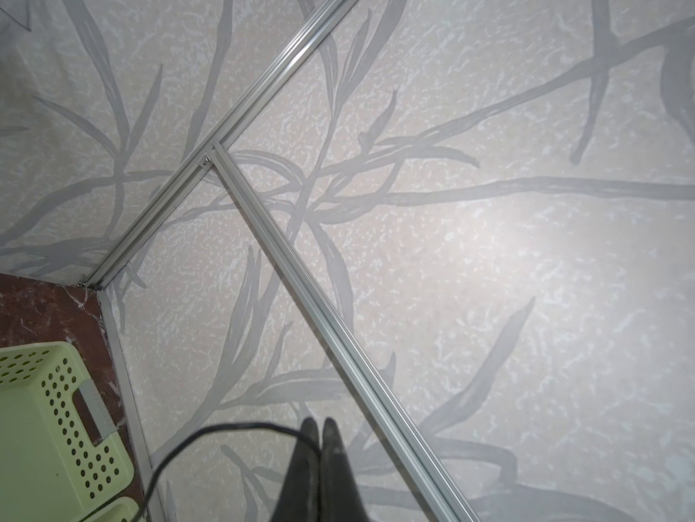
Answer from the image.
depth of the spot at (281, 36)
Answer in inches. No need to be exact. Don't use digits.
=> twenty-one inches
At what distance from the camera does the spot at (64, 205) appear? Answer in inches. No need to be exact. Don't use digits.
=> nineteen inches
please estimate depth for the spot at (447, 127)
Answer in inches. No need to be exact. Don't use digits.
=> seventeen inches
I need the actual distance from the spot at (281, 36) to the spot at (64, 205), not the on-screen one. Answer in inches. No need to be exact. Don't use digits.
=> twenty inches
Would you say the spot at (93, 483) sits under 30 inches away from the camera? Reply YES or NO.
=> YES
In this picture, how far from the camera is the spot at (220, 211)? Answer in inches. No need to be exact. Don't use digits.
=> twenty-two inches
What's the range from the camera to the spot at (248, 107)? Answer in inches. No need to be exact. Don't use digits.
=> twenty-two inches
